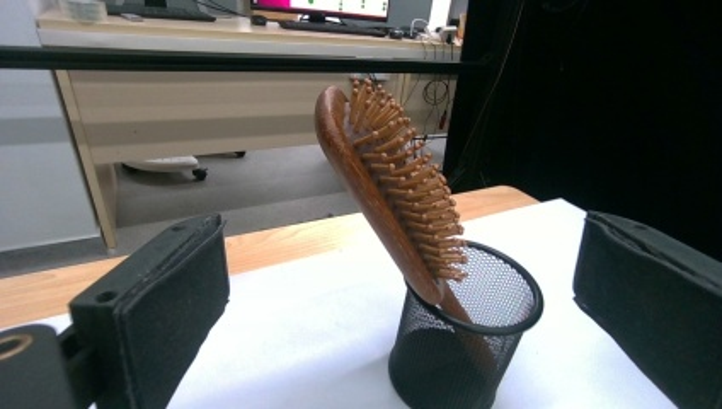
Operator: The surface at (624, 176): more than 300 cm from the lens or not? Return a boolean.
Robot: false
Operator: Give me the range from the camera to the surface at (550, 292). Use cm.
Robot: approx. 39.1 cm
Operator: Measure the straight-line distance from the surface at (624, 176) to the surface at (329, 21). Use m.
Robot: approx. 1.313 m
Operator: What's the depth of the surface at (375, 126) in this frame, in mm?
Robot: approx. 167 mm
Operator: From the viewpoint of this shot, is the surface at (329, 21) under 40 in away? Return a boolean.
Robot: false
